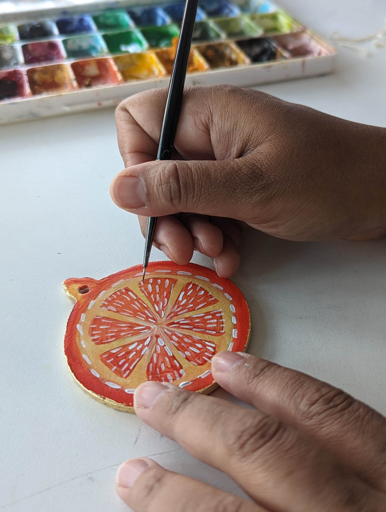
The overall length of the paint pan located at [140, 66] works out to 2.9 cm.
Out of the round wood disc ornament located at [152, 328] and the paint pan located at [140, 66], closest to the camera is the round wood disc ornament.
